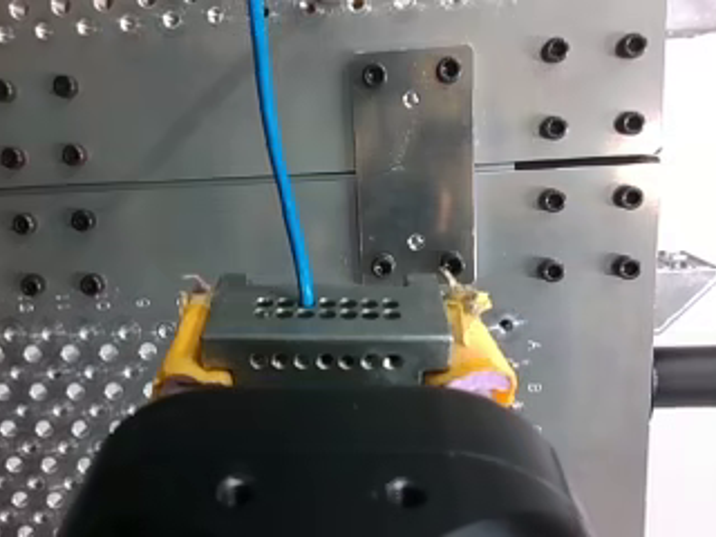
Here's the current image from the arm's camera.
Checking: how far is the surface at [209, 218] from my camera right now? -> 12.6 inches
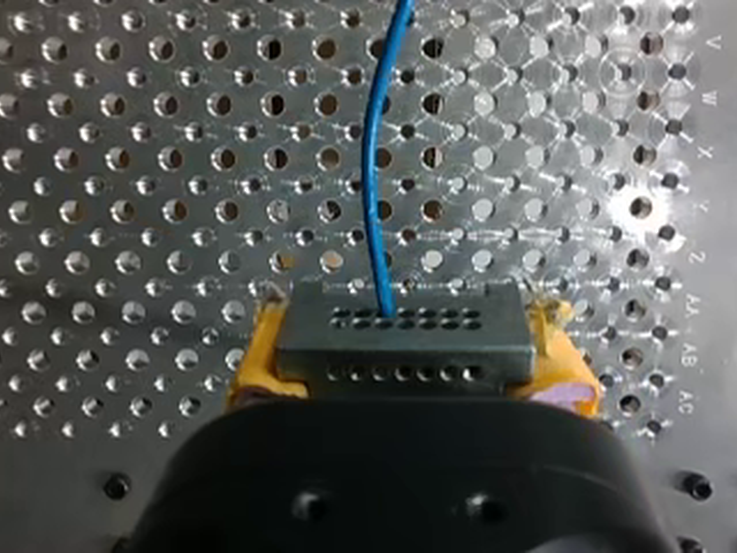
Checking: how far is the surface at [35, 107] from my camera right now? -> 11.0 inches
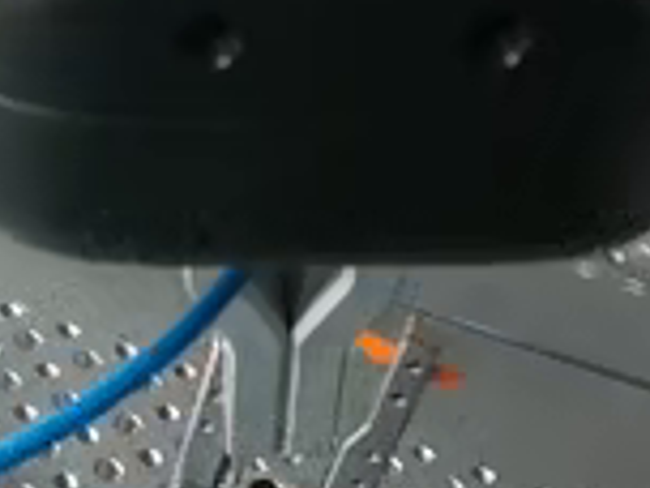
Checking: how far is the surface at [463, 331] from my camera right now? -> 18.6 inches
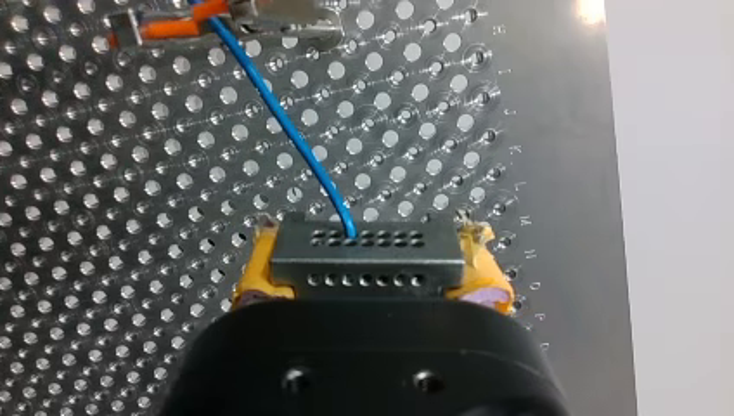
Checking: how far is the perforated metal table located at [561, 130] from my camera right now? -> 11.6 inches
